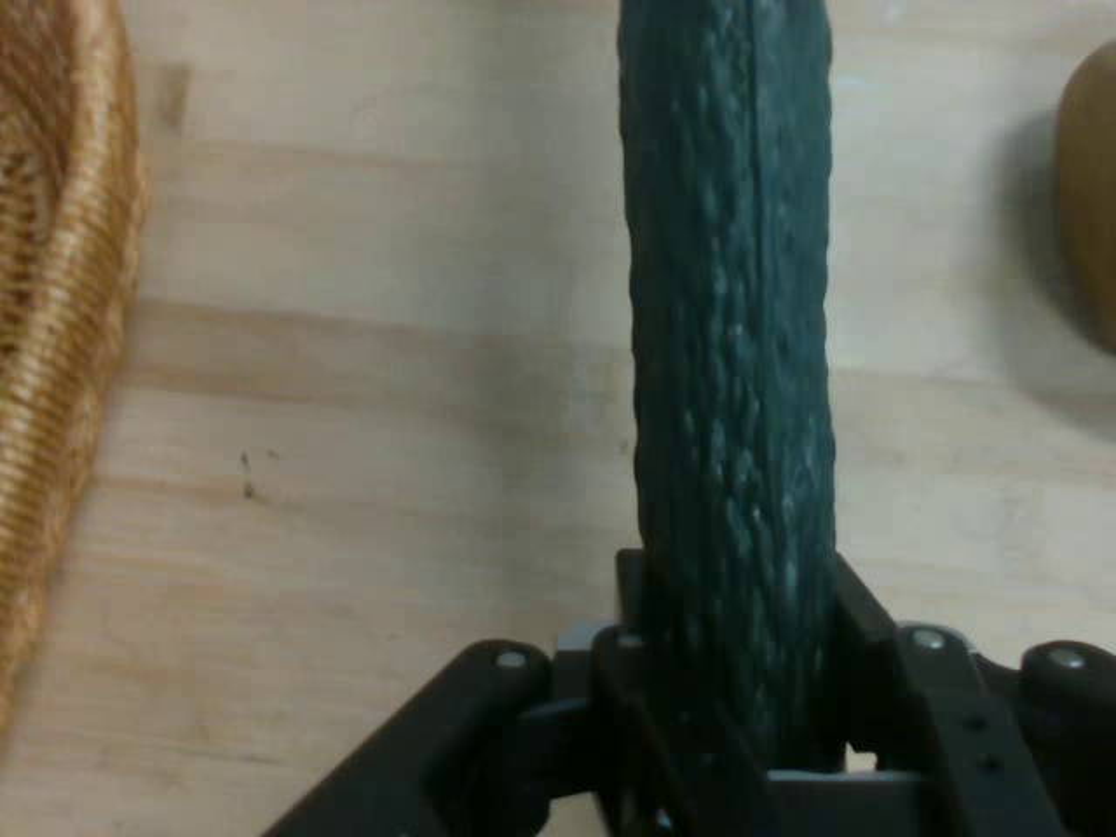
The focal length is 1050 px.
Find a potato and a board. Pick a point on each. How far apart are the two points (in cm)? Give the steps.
Potato: pixel (1090, 192), depth: about 24.0 cm
Board: pixel (386, 454), depth: about 25.9 cm
Gap across the image: about 17.3 cm
Depth gap = 25.9 - 24.0 = 1.9 cm
Distance = sqrt(gap across the image^2 + depth gap^2) = sqrt(17.3^2 + 1.9^2) = 17.4 cm
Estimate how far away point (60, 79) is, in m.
0.263
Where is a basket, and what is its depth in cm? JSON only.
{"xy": [54, 330], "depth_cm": 20.9}
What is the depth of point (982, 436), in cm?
25.6
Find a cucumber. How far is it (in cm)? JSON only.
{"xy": [729, 384], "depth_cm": 14.2}
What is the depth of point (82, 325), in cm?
21.6
